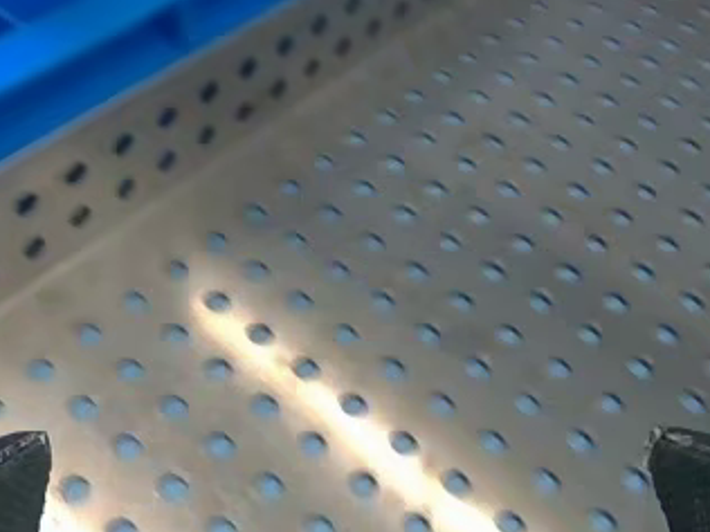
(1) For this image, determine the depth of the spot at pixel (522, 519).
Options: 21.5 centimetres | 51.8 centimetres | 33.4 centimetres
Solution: 21.5 centimetres
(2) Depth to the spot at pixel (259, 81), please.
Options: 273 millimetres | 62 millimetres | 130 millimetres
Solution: 273 millimetres
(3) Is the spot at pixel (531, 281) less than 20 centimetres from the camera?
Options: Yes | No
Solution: No
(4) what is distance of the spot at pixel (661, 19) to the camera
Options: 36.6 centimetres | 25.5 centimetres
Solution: 36.6 centimetres
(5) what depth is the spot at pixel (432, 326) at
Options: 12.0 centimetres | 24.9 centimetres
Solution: 24.9 centimetres
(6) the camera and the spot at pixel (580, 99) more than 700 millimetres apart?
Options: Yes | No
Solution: No
